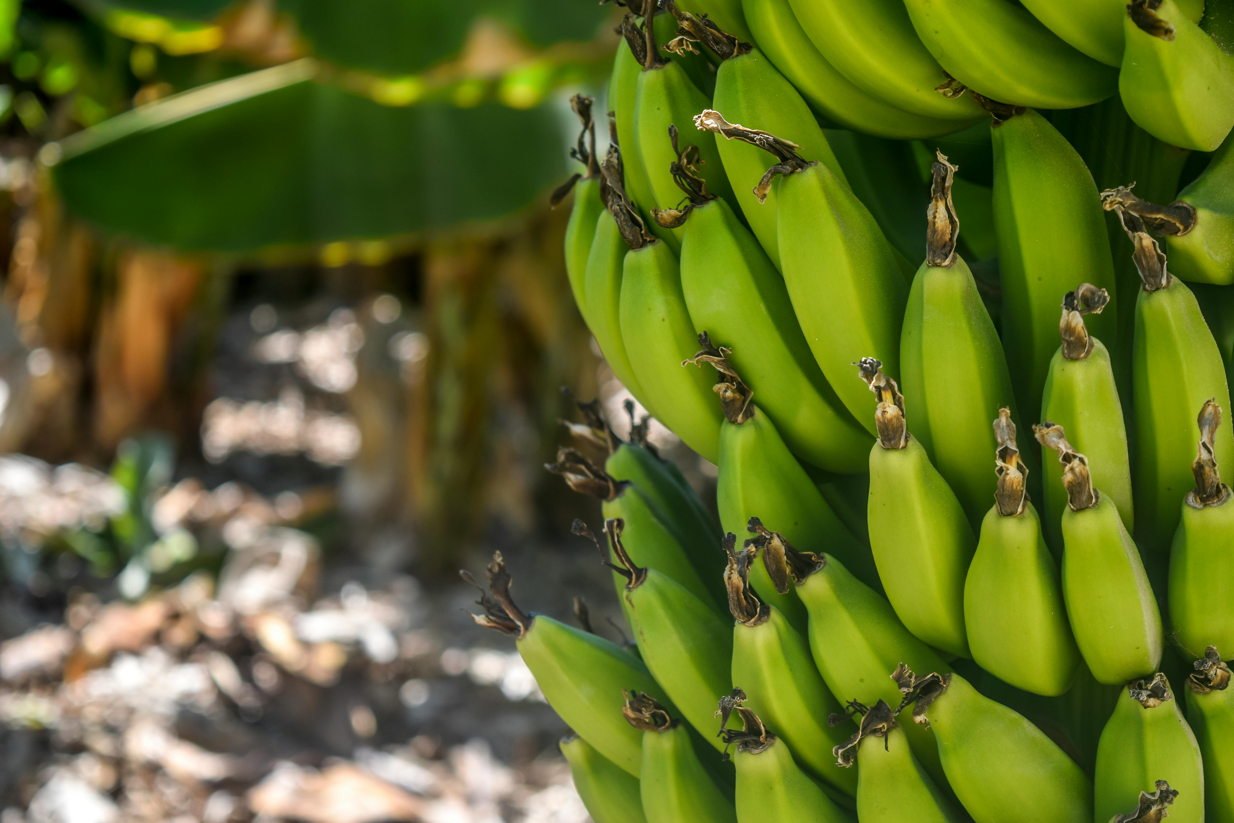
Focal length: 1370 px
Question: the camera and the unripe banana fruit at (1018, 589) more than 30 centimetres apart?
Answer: yes

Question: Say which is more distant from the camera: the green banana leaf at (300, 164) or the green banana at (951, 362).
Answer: the green banana leaf

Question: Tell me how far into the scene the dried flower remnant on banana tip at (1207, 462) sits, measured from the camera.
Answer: 46.7 centimetres

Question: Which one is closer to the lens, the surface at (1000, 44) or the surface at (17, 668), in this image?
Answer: the surface at (1000, 44)

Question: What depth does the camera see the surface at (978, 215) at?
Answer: 70.7 centimetres

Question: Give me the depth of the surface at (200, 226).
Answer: 185.0 centimetres

